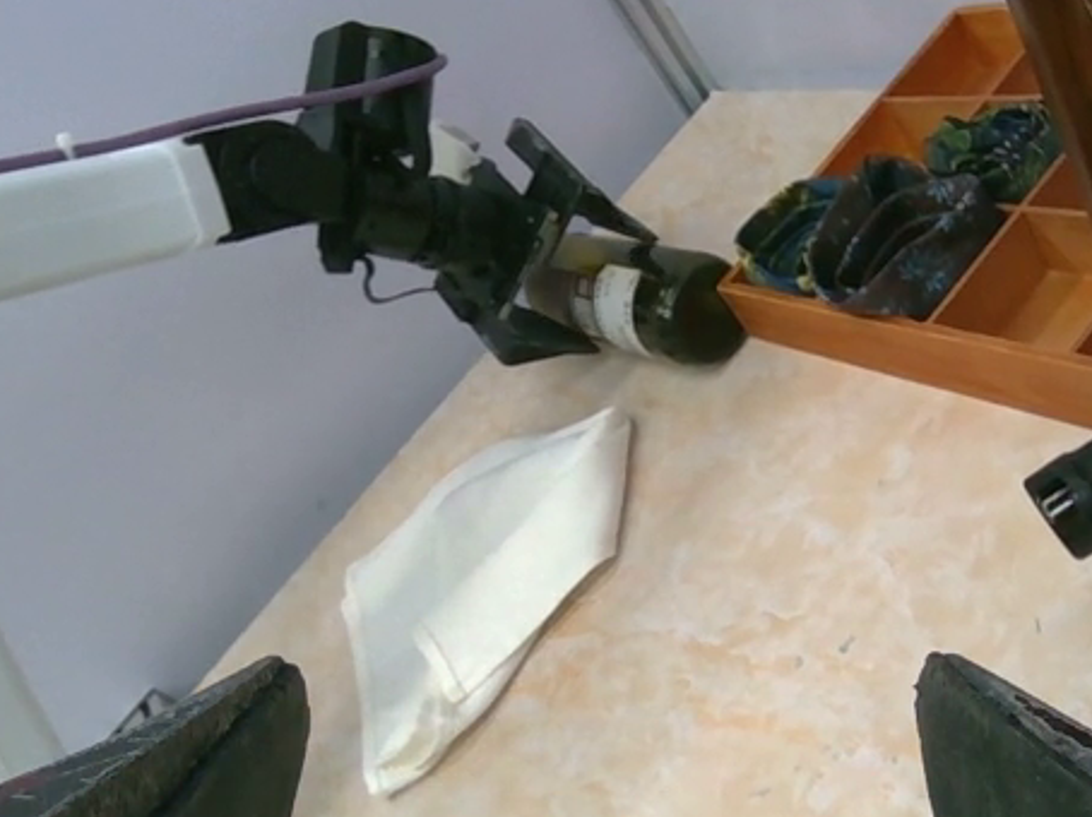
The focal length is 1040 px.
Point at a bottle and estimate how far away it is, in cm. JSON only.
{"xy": [614, 287], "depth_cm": 68.4}
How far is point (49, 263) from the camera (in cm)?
49.9
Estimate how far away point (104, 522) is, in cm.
81.8
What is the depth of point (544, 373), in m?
0.82
